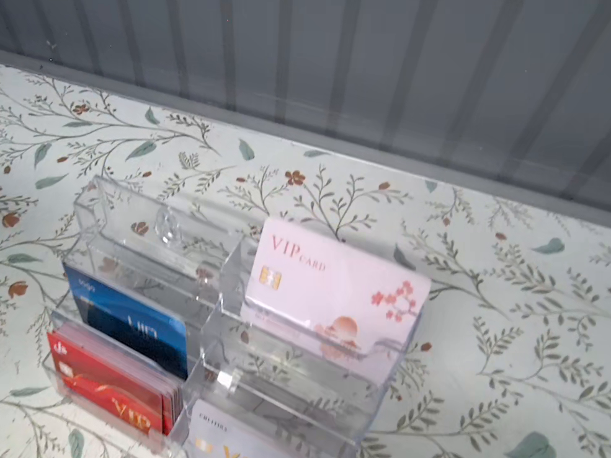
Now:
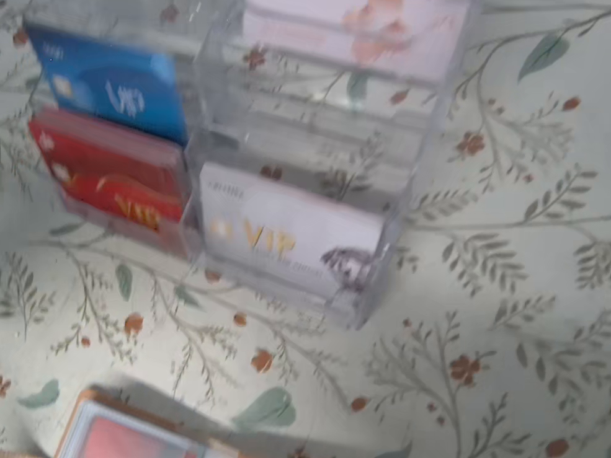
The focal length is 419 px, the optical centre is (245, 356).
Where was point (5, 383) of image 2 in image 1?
out of view
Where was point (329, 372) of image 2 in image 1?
out of view
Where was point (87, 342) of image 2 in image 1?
out of view
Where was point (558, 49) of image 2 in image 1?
hidden
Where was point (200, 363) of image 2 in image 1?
out of view
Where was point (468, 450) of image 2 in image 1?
out of view
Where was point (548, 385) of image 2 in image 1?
out of view
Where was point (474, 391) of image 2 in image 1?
out of view
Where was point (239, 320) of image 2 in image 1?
out of view
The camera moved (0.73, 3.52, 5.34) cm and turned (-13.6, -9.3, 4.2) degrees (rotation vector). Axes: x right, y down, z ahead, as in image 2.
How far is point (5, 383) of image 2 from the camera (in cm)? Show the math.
Same point in image 1: out of view, so can't triangulate
Depth by eye ≈ 24.8 cm
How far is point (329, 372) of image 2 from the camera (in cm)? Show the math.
Same point in image 1: out of view, so can't triangulate
Depth by eye ≈ 20.9 cm
